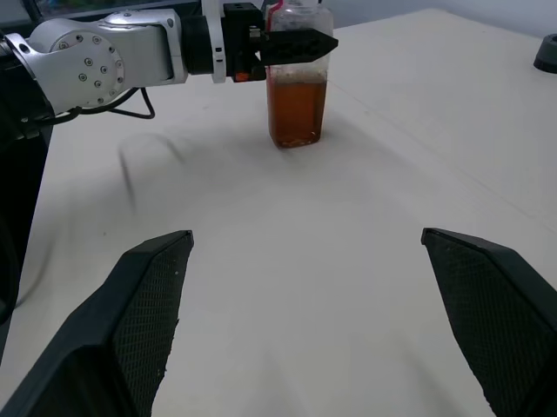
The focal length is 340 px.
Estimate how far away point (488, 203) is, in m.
0.28
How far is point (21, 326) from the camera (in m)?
0.23
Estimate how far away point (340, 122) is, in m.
0.41
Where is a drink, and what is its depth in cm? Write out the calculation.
Position in the image: (297, 103)
Edges: (296, 82), (296, 146)
Apparent size = 146 − 82 = 64 px
Real size ≈ 7.0 cm
Distance = focal length × real size ÷ apparent size = 340 × 7.0 ÷ 64 = 37.2 cm
